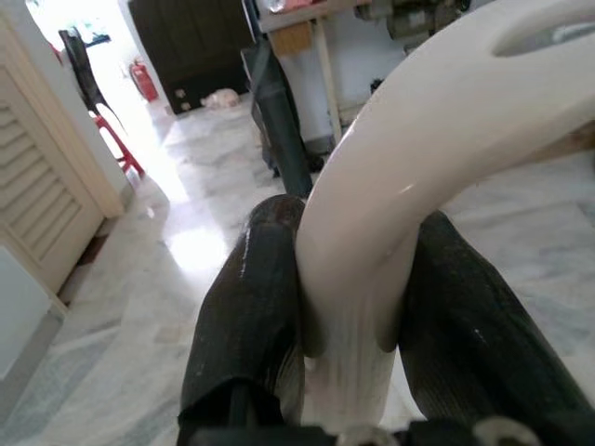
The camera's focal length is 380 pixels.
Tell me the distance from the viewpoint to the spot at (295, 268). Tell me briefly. Estimated at 6.7 centimeters.
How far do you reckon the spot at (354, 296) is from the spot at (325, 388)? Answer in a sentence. I get 3.2 centimeters.
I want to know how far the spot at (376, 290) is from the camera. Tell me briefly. Roughly 6.3 centimeters.
